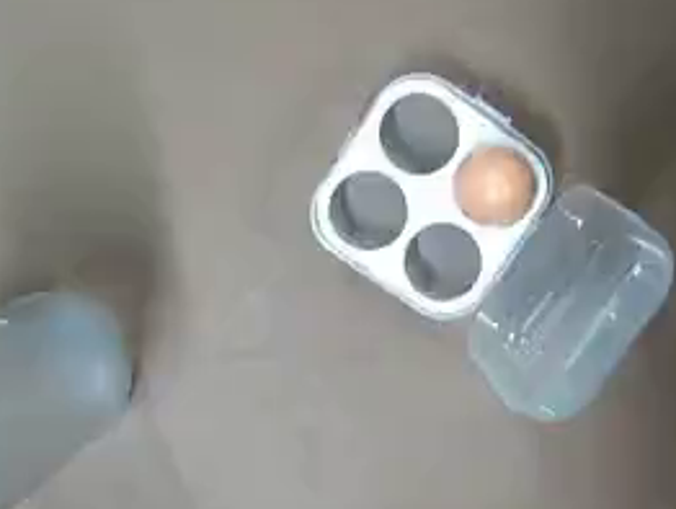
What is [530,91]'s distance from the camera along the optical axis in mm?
540

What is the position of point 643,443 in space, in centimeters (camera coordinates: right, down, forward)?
(17.5, 10.8, 55.1)

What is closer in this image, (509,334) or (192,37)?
(509,334)

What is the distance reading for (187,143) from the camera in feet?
1.854

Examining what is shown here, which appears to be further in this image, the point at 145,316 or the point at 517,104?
the point at 145,316

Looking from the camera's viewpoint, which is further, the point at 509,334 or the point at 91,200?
the point at 91,200

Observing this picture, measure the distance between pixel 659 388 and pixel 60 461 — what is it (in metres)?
0.319

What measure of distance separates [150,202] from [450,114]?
0.170 m

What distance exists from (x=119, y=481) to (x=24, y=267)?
0.132 meters

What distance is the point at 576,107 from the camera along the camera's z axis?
0.538 m

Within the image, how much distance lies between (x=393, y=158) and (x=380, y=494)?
19.3cm

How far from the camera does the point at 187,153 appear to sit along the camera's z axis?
1.857ft

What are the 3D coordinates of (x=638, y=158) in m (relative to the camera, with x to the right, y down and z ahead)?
(0.163, -0.052, 0.537)

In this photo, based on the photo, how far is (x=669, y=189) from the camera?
53.6 centimetres

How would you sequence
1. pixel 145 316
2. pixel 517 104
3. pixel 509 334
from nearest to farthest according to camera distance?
pixel 509 334 → pixel 517 104 → pixel 145 316

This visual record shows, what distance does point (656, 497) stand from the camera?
55.4cm

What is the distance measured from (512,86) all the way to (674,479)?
9.44 inches

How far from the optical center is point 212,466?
58.3cm

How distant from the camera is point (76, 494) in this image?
0.595 meters

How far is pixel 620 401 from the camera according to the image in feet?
1.807

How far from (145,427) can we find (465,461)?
0.606 feet

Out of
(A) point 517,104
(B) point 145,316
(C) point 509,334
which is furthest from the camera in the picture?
(B) point 145,316

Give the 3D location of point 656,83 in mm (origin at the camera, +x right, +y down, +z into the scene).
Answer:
(170, -90, 532)
